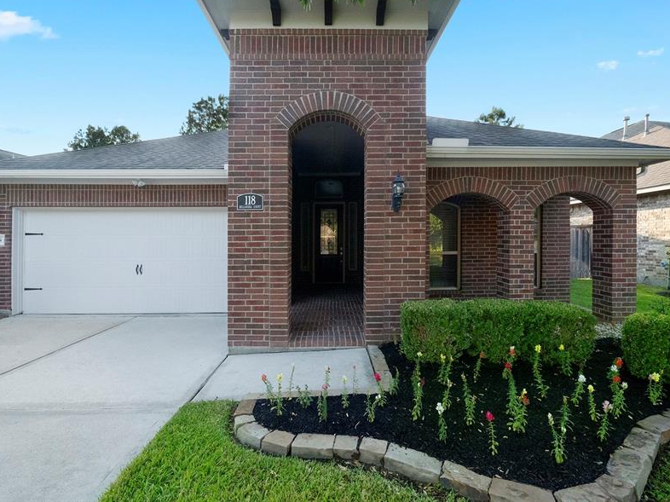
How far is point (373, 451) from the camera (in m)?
2.463
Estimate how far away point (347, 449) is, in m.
2.494
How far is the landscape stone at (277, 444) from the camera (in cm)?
259.4
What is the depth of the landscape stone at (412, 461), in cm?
234.6
